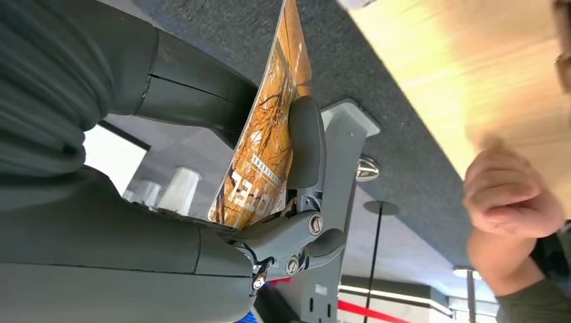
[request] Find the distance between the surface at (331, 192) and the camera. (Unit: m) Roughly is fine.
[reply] The depth is 1.36 m.
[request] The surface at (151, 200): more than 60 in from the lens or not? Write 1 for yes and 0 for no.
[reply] 1
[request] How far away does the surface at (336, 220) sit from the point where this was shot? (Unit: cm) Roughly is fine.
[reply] 137 cm, roughly.
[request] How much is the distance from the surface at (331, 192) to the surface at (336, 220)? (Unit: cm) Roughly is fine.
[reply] Around 14 cm, point to point.
